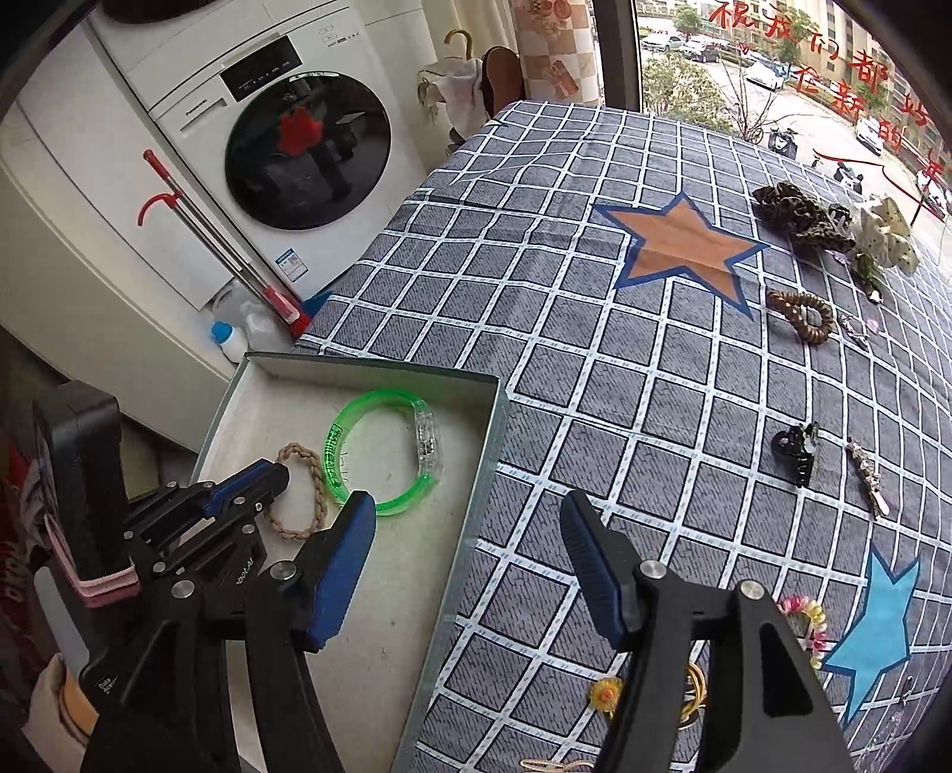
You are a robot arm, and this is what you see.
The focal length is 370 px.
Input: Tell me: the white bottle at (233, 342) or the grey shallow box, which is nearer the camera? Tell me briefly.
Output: The grey shallow box, by the look of it.
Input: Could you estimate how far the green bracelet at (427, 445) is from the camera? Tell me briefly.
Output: 200 mm, roughly.
